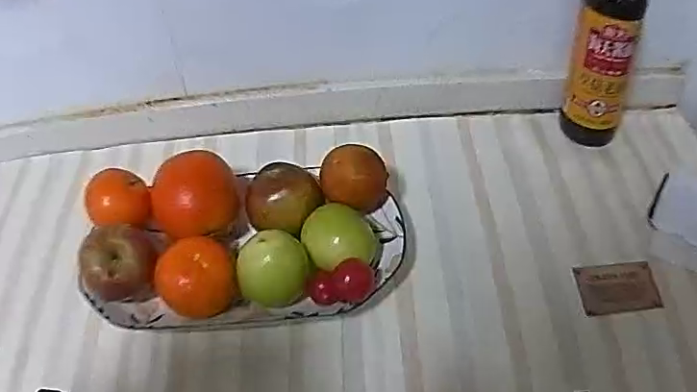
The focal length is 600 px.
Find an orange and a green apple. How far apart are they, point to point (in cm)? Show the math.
Orange: at (195, 273), depth ≈ 43.4 cm
Green apple: at (269, 264), depth ≈ 42.9 cm
Gap across the image ≈ 5.6 cm
Depth gap = 43.4 - 42.9 = 0.5 cm
Distance = sqrt(gap across the image^2 + depth gap^2) = sqrt(5.6^2 + 0.5^2) = 5.6 cm
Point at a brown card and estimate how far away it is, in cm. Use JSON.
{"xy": [611, 290], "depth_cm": 44.9}
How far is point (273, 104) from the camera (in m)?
0.593
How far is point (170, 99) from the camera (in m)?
0.598
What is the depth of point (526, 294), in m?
0.457
